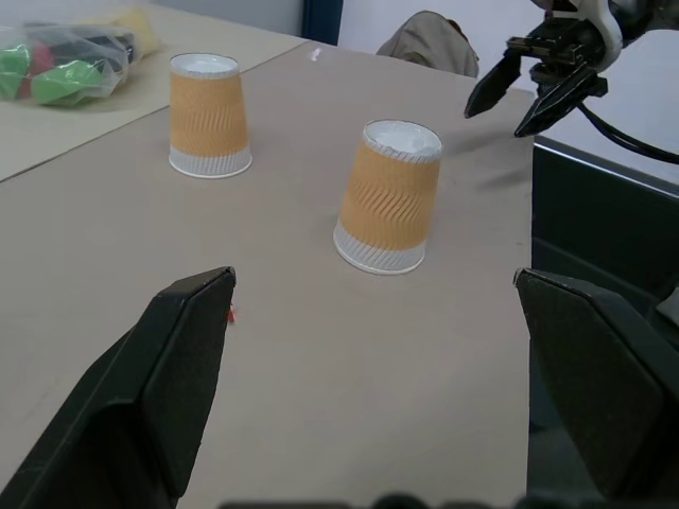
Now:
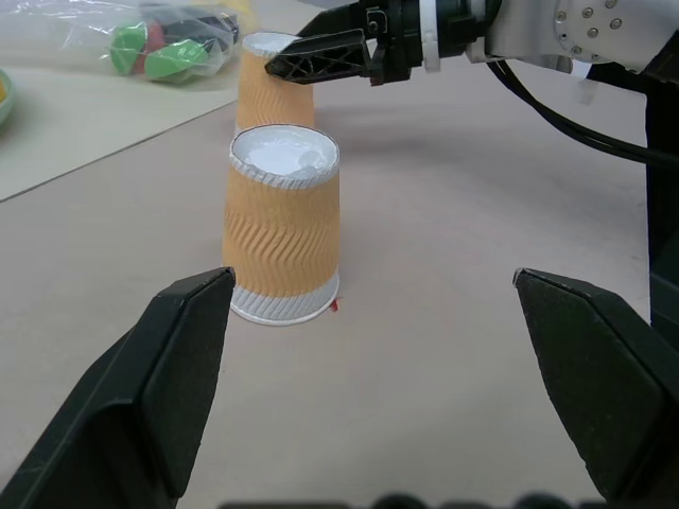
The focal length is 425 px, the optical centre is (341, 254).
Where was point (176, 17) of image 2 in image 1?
[64, 37]
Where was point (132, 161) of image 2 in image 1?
[17, 192]
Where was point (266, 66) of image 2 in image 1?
moved
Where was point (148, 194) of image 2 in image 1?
[35, 226]
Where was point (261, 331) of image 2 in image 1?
hidden
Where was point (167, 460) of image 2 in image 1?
on the gripper
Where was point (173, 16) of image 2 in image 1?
[61, 36]
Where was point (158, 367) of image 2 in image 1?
on the gripper
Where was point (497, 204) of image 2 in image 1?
hidden
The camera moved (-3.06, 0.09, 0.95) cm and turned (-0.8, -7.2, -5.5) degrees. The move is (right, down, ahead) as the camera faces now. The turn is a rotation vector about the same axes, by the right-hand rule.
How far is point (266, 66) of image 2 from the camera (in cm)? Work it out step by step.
Same point in image 1: it moved, so can't triangulate
Estimated depth ≈ 30.3 cm
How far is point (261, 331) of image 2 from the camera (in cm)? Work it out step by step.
Same point in image 1: hidden, so can't triangulate
Estimated depth ≈ 21.9 cm
